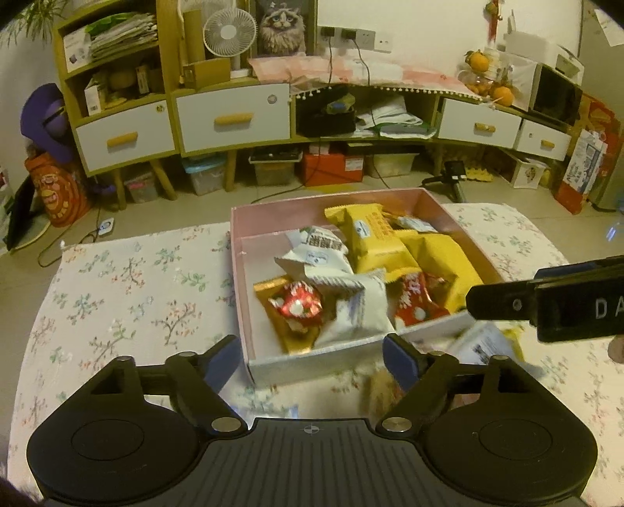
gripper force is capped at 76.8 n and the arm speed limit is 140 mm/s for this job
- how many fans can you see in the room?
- there's one fan, a small white one on top of the cabinets.
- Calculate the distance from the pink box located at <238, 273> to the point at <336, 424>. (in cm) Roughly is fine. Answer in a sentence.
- I get 21 centimeters.
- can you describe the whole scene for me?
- an open pale pink box full of yellow, white and red packets sits on a table covered in a floral cloth, with black gripper jaws in front of it. behind it, a row of wooden cabinets with white drawers holds a fan, a picture of a furry animal and a microwave. plastic tubs and boxes are stored on the floor underneath.
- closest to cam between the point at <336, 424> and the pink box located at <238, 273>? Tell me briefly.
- Going with the point at <336, 424>.
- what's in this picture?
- a black gripper is facing an open box of snack packets on a table with a floral cloth, with low cabinets along the wall behind.
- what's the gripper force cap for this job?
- 76.8 n
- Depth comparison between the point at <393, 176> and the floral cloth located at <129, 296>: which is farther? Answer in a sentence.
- The point at <393, 176>, it's more distant.
